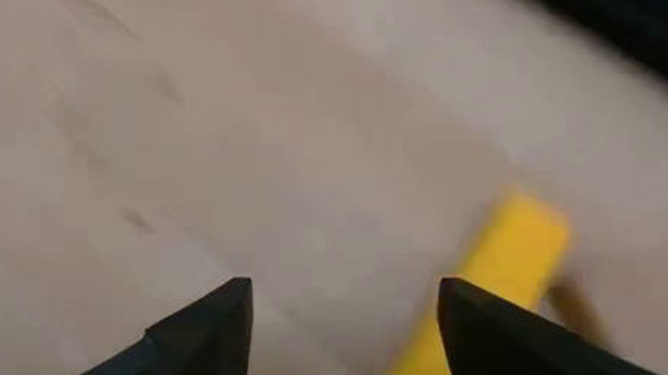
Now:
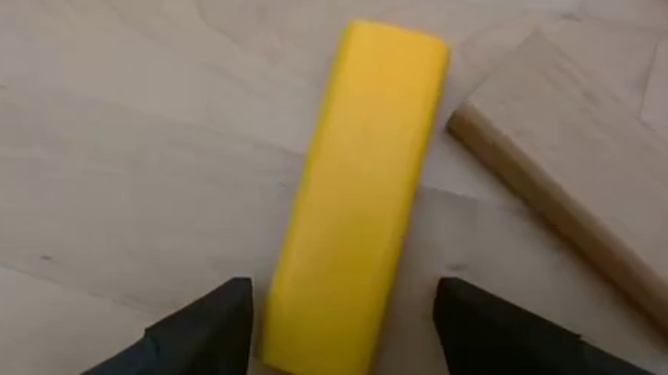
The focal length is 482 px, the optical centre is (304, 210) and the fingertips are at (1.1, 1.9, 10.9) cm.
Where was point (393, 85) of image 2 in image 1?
[536, 248]
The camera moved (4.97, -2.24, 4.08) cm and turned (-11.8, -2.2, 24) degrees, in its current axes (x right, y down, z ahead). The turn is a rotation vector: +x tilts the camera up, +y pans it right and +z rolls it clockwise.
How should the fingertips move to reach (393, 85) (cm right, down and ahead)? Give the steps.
Match in image 1: (536, 248)
Lens distortion: small
Corrected for the turn = (536, 248) rotated by (11.8, 2.2, -24) degrees = (539, 44)
Parallax in x = 539 − 393 = 146 px
Pixels from centre = 539 − 304 = 235 px
Depth = (focal length × move right − pixels from centre × move ahead) / parallax = (482 × 4.97 − 235 × 4.08) / 146 = (2395.54 − 958.8) / 146 = 1436.74 / 146 = 9.8 cm
Right of the camera = (x − centre x) × depth / focal length = (393 − 304) × 9.8 / 482 = 1.8 cm
Down from the camera = (y − centre y) × depth / focal length = (85 − 210) × 9.8 / 482 = -2.5 cm
Offset = (right, down, depth) − fingertips = (1.8, -2.5, 9.8) − (1.1, 1.9, 10.9) = (0.7, -4.4, -1.1) cm
If I closed now, would that point be between the fingertips? no
